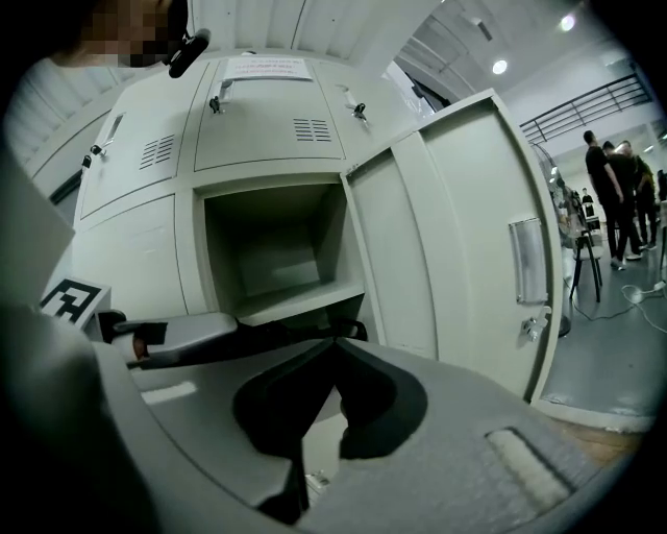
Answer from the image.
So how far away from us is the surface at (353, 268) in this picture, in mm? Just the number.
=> 336
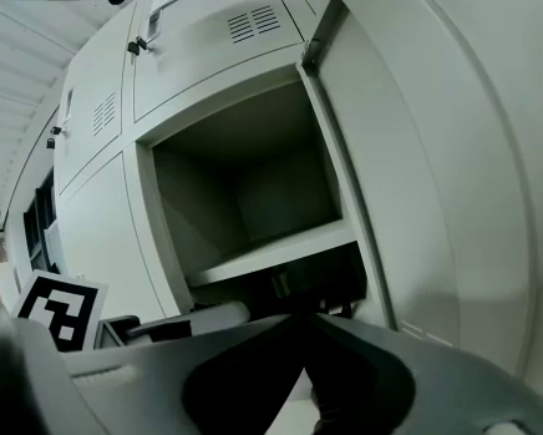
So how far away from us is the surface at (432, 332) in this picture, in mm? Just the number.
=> 109
